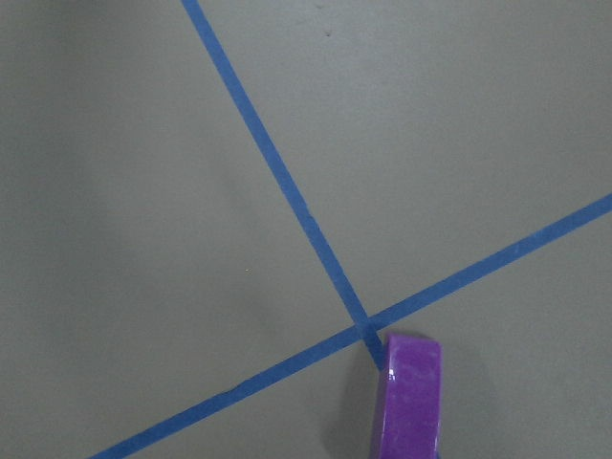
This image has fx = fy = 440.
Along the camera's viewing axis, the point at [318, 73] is 0.306 m out.
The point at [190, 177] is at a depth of 0.304 m.
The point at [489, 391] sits 0.278 m from the camera.
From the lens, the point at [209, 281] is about 0.295 m away.
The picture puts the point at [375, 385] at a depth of 0.282 m.
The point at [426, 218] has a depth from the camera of 0.292 m.
